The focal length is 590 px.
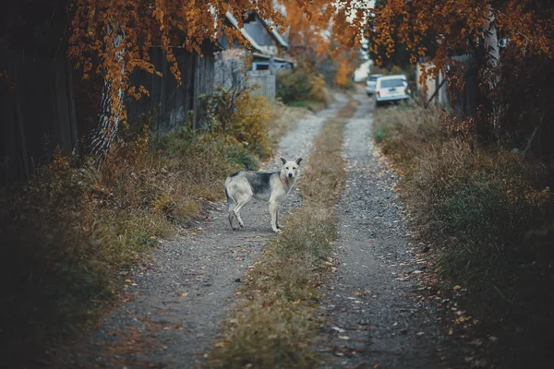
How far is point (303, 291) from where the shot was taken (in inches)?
250

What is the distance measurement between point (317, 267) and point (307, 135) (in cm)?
1493

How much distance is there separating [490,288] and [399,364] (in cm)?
165

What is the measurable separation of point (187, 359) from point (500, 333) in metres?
2.70

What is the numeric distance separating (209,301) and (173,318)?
0.58 metres

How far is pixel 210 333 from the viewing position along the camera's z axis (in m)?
5.38

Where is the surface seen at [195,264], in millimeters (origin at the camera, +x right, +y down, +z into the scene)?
(-1039, 1015, 7500)

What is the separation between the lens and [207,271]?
7238mm

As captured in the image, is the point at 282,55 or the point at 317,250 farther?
the point at 282,55

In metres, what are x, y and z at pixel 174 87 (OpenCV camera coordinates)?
(-2.34, -2.21, 13.40)

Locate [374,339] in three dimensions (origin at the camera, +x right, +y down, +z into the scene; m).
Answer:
(0.90, 1.44, 5.48)

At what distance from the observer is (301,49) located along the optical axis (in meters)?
46.7

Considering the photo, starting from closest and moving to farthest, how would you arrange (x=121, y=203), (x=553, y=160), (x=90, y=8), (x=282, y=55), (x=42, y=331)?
(x=42, y=331) → (x=553, y=160) → (x=90, y=8) → (x=121, y=203) → (x=282, y=55)

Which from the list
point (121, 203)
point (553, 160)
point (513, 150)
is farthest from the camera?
point (513, 150)

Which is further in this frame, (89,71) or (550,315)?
(89,71)

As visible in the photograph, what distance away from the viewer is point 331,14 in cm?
1226

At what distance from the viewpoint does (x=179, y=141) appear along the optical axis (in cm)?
1209

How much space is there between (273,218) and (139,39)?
5.00m

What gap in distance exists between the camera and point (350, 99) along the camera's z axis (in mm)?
47719

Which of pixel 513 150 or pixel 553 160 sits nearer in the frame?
pixel 553 160

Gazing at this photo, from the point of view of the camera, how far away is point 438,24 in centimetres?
1216

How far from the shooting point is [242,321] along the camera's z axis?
17.9 feet

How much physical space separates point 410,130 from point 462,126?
354 centimetres
